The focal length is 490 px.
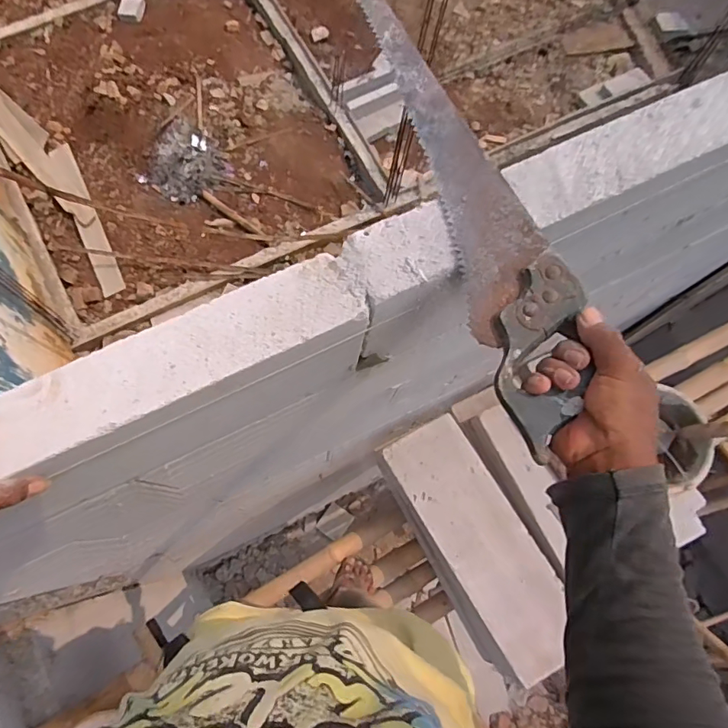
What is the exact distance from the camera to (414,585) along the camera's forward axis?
1.329 m

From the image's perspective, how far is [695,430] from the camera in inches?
47.69

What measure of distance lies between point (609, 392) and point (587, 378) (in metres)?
0.029

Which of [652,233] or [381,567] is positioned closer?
[652,233]

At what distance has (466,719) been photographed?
0.385 meters

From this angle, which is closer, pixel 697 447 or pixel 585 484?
pixel 585 484

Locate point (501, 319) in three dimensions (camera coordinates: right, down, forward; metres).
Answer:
(0.114, -0.035, 0.429)

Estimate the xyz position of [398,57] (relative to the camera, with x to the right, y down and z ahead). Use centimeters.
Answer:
(3.3, -32.0, 55.9)

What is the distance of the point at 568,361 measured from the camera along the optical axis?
40.4 centimetres

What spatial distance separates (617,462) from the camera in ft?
1.195

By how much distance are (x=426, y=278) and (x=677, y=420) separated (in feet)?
3.522

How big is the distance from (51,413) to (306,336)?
0.231 metres

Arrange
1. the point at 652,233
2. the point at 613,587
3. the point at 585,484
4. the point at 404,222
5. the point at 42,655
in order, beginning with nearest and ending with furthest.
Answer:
the point at 613,587 < the point at 585,484 < the point at 404,222 < the point at 652,233 < the point at 42,655

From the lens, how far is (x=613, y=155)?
0.532m

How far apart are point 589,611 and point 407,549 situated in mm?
1079

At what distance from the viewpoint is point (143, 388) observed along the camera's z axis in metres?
0.409

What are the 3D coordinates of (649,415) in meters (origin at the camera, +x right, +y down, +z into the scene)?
(0.204, 0.040, 0.372)

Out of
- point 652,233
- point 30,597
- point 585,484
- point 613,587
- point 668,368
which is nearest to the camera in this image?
point 613,587

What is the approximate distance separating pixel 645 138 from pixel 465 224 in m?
0.218

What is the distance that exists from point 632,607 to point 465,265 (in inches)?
11.70

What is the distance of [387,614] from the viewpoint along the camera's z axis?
53.9cm

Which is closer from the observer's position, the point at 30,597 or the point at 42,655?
the point at 30,597

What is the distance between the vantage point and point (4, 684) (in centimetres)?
114.7
